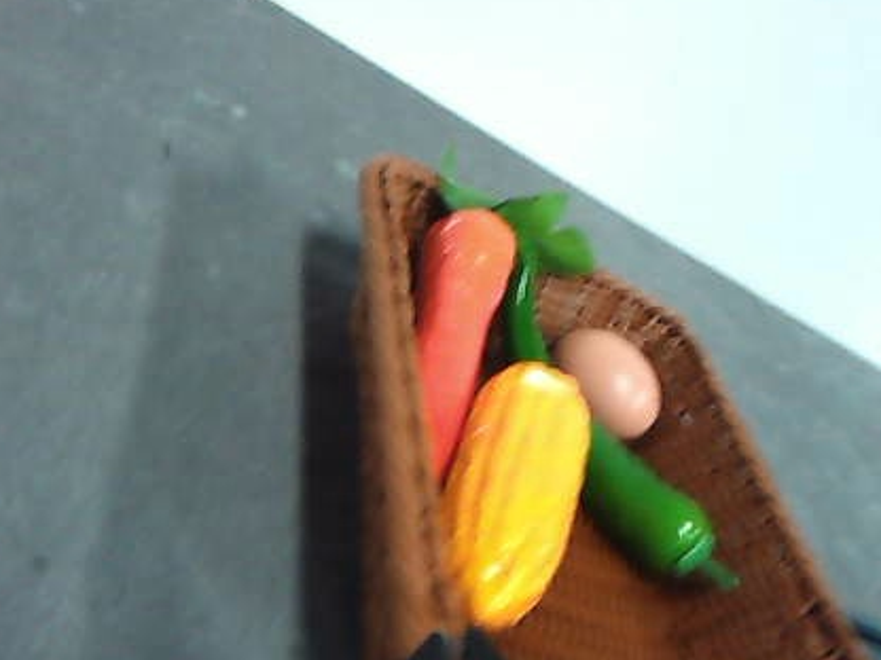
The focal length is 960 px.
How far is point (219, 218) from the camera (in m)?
0.437
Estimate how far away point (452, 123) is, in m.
0.735
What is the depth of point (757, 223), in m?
0.849
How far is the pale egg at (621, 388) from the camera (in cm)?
46.0
